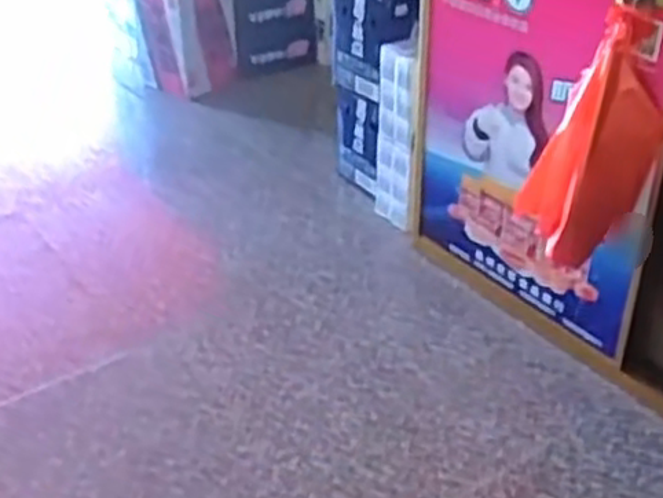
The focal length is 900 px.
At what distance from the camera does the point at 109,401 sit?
1616mm

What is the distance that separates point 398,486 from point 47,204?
1302 mm

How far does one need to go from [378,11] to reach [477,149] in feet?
1.398

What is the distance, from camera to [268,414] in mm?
1583

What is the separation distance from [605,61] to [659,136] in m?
0.145

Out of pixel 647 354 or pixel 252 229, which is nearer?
pixel 647 354

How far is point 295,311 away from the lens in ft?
6.078

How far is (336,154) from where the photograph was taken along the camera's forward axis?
241.1 cm

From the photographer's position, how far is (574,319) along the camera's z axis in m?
1.688

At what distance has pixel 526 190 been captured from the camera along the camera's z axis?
1.524 metres

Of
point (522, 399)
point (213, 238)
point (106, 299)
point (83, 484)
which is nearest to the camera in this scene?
point (83, 484)

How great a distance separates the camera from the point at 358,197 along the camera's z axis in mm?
2310

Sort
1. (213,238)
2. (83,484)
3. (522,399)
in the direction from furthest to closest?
(213,238) > (522,399) > (83,484)

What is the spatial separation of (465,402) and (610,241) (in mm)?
385

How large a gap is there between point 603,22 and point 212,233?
108.8 cm

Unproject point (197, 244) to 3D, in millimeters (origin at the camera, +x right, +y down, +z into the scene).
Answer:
(-314, -11, 2116)

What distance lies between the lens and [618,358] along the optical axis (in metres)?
1.637

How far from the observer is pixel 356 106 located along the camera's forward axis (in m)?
2.193

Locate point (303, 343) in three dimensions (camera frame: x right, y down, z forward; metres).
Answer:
(-0.055, 0.184, 1.758)

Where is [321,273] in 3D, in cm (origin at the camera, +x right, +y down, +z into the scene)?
(-2.3, 5.3, 198.6)

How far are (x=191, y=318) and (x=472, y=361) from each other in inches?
22.75

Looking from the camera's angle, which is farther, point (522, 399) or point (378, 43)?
point (378, 43)

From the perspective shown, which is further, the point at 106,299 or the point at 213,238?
the point at 213,238
